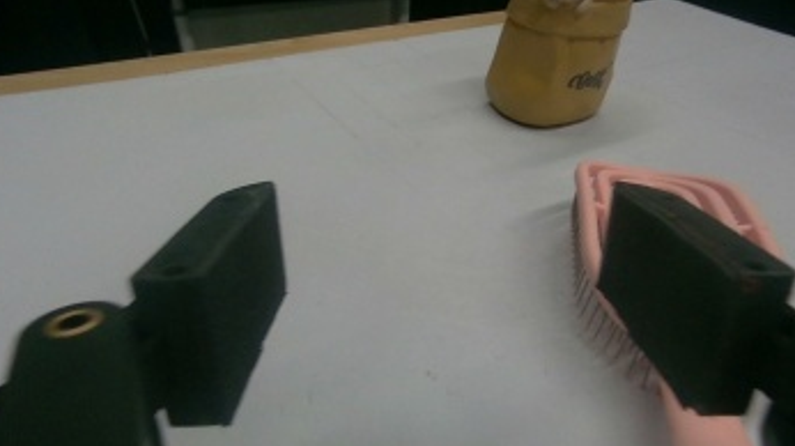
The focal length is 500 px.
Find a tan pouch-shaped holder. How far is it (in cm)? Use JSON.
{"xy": [552, 70], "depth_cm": 30.7}
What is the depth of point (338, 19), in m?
1.761
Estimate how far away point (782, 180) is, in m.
0.301
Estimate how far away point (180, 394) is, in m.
0.078
